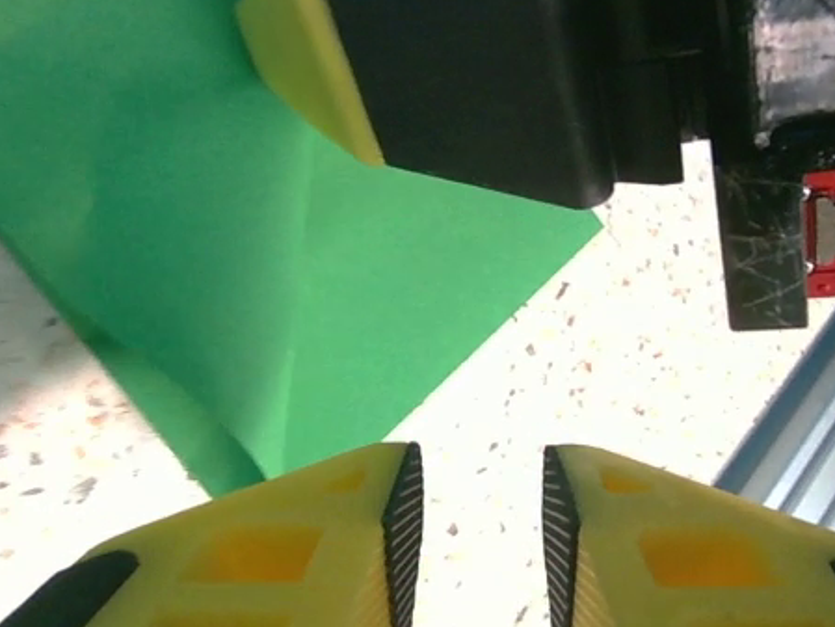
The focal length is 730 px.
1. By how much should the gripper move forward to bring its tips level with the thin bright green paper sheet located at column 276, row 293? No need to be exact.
5 centimetres
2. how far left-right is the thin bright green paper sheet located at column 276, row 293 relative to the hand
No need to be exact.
4 centimetres left
